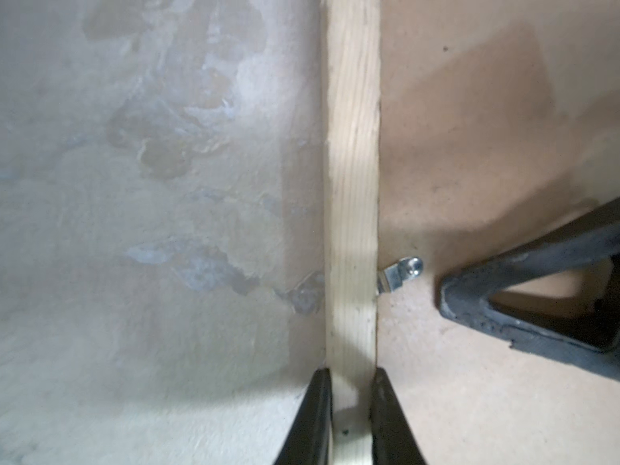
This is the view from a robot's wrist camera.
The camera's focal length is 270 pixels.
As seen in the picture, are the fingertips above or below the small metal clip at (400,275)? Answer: below
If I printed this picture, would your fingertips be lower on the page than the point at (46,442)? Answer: no
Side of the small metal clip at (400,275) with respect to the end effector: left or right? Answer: right
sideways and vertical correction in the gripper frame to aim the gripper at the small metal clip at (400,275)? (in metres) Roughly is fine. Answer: right 0.02 m, up 0.03 m
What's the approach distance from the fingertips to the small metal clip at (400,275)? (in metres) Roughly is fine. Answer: approximately 0.02 m
